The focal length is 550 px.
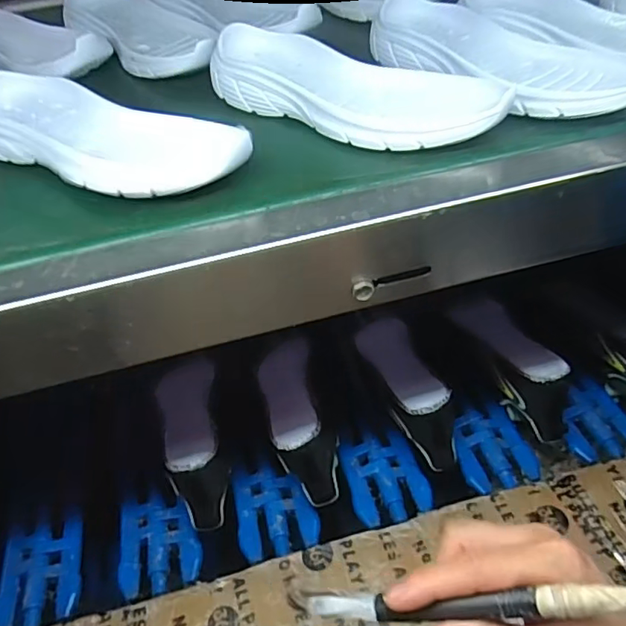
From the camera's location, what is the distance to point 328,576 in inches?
22.23

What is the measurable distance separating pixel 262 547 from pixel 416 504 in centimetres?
19.0

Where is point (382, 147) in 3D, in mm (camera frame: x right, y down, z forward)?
(53, -126, 417)

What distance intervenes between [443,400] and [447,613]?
1.188ft

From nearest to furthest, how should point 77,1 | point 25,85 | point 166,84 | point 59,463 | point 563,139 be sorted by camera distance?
point 563,139
point 25,85
point 166,84
point 77,1
point 59,463

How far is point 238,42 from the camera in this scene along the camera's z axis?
19.37 inches

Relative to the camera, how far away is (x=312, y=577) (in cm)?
56.3

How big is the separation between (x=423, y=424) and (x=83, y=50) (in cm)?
54.4

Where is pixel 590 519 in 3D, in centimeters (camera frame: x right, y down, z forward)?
(29.9, 22.3, 58.8)

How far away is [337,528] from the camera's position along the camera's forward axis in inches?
25.55

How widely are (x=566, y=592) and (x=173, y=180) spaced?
341 millimetres

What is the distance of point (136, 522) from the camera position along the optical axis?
0.662 m

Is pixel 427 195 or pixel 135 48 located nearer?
pixel 427 195

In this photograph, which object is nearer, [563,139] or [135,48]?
[563,139]

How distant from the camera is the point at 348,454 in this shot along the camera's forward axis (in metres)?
0.706

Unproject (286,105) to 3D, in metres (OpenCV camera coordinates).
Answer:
(-0.023, -0.179, 0.471)

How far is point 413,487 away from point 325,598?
1.296 ft

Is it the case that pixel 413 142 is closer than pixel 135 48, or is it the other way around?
pixel 413 142

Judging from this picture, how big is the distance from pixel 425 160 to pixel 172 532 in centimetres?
51.6

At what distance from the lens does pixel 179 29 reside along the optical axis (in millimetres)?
618

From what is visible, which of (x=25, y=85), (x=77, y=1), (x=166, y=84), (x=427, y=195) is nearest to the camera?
(x=427, y=195)

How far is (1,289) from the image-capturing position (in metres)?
0.350

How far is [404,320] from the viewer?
0.791m
